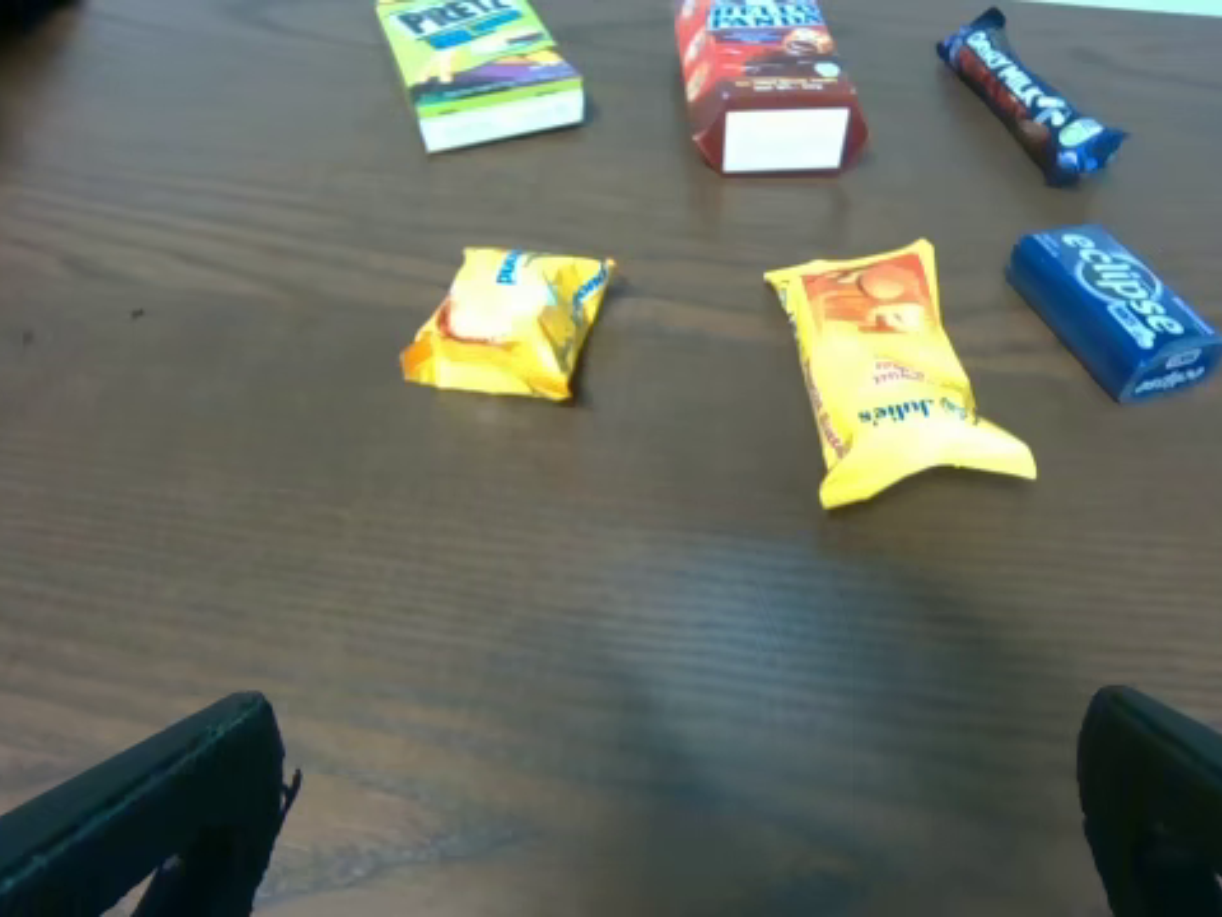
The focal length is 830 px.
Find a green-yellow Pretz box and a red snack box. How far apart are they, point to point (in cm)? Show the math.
Green-yellow Pretz box: pixel (490, 80), depth: about 38.1 cm
Red snack box: pixel (772, 110), depth: about 35.9 cm
Difference across the image: about 13.0 cm
Depth difference = 38.1 - 35.9 = 2.2 cm
Distance = sqrt(difference across the image^2 + depth difference^2) = sqrt(13.0^2 + 2.2^2) = 13.2 cm
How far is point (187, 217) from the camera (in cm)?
35.1
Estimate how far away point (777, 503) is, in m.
0.27
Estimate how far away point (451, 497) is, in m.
0.26
